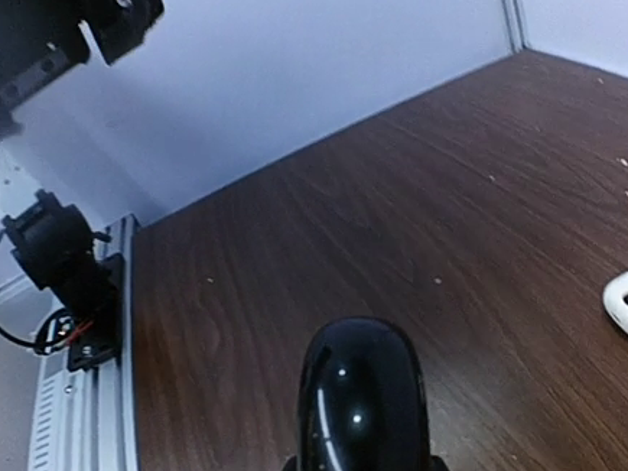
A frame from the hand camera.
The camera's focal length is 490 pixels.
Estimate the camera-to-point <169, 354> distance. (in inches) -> 17.5 inches.
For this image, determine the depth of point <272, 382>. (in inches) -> 14.8 inches.
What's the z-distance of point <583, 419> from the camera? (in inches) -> 10.0 inches.
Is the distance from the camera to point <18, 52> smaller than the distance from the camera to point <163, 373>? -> Yes.
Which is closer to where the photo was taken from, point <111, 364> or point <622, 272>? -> Point <622, 272>.
